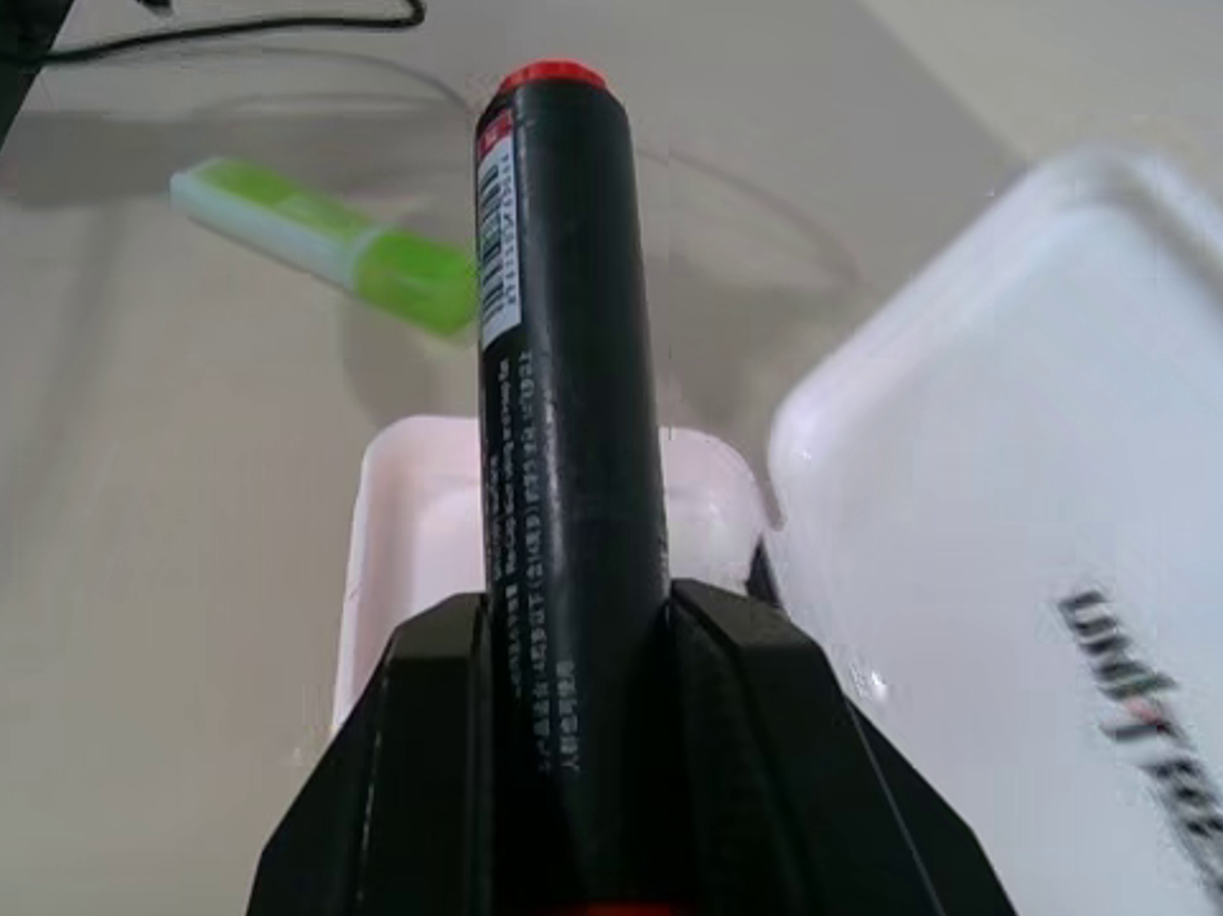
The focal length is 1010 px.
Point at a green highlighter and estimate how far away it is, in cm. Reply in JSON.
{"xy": [413, 276], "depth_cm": 28.4}
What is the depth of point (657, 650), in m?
0.088
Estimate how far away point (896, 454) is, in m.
0.200
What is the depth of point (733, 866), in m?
0.067
